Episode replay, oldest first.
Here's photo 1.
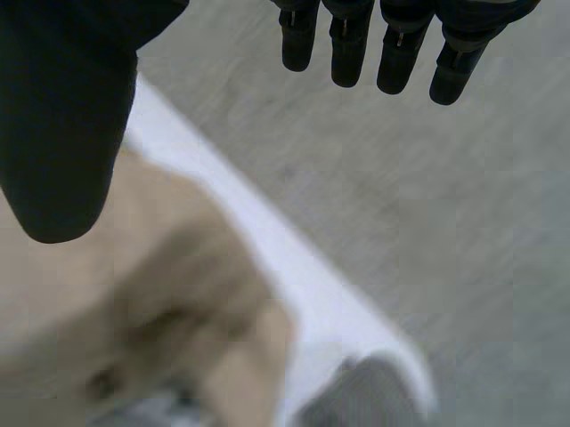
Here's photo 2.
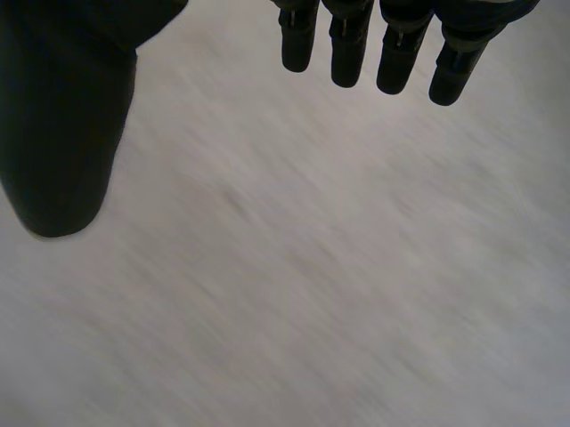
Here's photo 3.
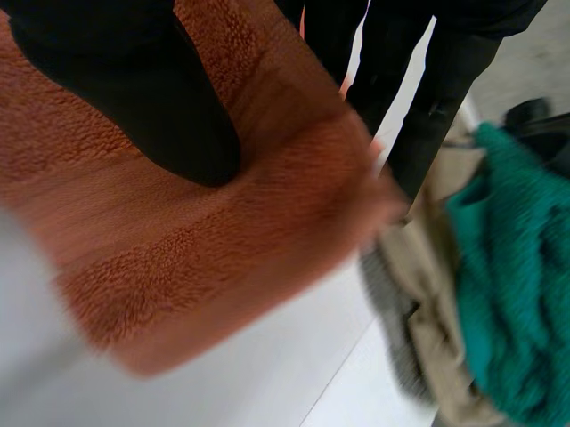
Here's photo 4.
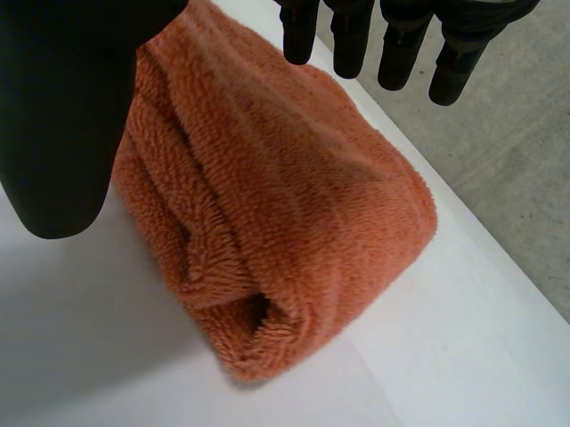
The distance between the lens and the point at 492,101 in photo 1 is 54cm.
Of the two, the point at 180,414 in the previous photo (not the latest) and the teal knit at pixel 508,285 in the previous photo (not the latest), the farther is the teal knit at pixel 508,285 in the previous photo (not the latest).
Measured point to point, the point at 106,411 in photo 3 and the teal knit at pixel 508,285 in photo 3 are 21cm apart.
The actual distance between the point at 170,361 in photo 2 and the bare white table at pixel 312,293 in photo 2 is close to 25cm.
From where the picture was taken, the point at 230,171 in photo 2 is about 60cm away.
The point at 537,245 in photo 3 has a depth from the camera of 18cm.
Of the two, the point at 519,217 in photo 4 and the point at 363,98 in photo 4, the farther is the point at 363,98 in photo 4.
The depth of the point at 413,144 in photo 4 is 69cm.
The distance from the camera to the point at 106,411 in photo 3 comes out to 14cm.
